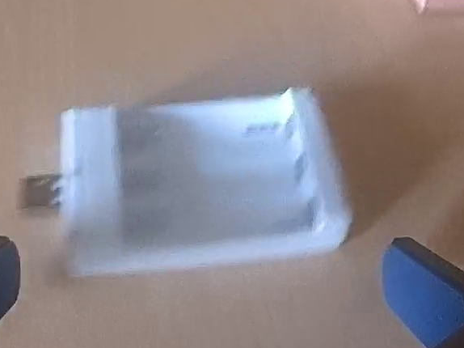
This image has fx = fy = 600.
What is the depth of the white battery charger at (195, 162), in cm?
18.4
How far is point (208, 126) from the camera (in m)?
0.185
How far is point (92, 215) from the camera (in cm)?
16.3
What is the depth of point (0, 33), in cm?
23.0
